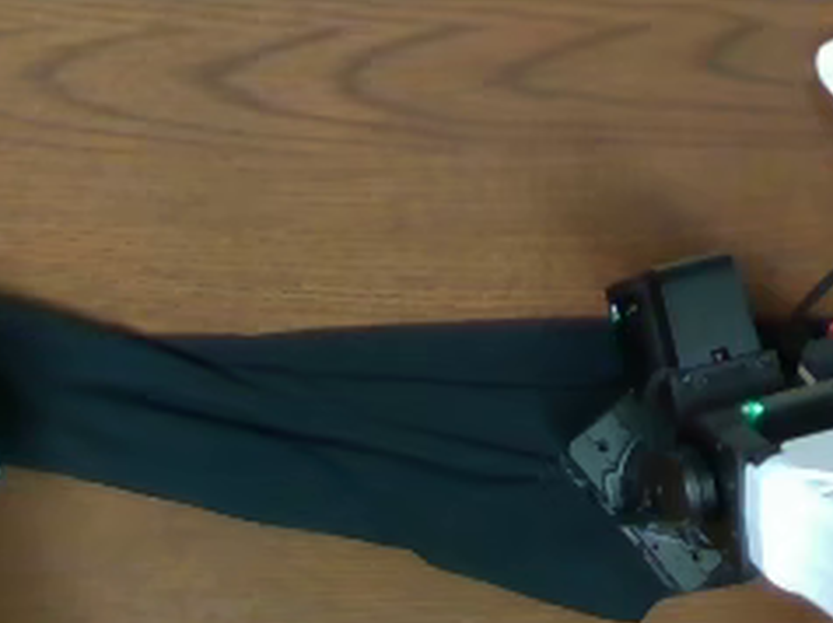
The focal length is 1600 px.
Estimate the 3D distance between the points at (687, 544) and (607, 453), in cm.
6.3
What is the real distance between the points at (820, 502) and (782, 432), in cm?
5.5
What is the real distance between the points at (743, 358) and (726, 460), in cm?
8.5
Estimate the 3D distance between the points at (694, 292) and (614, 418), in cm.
13.3
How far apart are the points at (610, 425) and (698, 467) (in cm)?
17.5
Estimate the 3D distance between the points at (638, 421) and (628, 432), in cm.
0.8
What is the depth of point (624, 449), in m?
0.84
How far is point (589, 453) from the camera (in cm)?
83.6
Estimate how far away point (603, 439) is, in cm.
83.6
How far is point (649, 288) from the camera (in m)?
0.73
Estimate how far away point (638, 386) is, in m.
0.75
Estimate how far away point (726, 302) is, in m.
0.71
